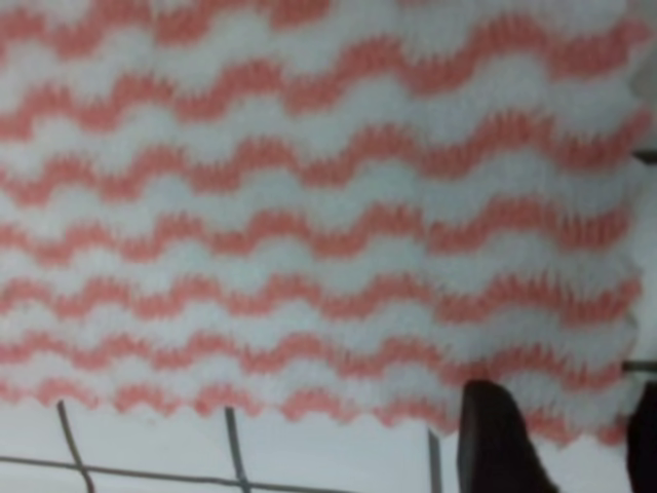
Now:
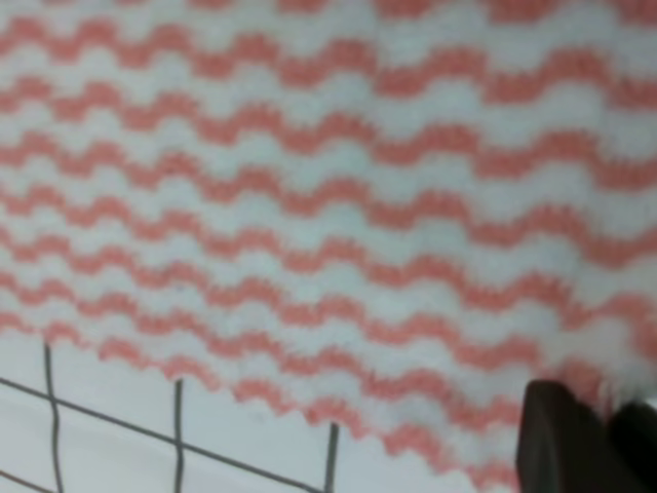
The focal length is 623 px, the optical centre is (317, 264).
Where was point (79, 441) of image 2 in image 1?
out of view
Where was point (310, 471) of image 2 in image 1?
[216, 464]
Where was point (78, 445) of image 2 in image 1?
out of view
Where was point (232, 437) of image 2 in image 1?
[128, 446]
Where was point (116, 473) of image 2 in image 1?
out of view
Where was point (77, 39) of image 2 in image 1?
out of view
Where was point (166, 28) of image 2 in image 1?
out of view
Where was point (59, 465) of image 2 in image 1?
out of view
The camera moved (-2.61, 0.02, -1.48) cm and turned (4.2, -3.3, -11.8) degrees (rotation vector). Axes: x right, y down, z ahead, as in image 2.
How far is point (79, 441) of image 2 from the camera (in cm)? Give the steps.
Same point in image 1: out of view, so can't triangulate
Depth ≈ 20.5 cm
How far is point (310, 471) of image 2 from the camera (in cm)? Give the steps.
Same point in image 1: (216, 464)
Lens distortion: small
Without the rotation = (216, 464) rotated by (-4.2, 3.3, 11.8) degrees = (206, 491)
Parallax in x = 206 − 310 = -104 px
Pixels from centre = 206 − 317 = -111 px
Depth = (focal length × move right − pixels from centre × move ahead) / parallax = (623 × (-2.61) − (-111) × (-1.48)) / (-104) = (-1626.03 − 164.28) / (-104) = -1790.31 / (-104) = 17.2 cm
